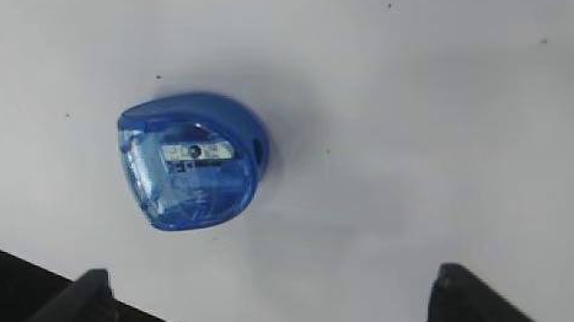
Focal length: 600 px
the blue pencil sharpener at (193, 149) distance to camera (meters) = 0.162
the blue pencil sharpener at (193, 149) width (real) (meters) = 0.041
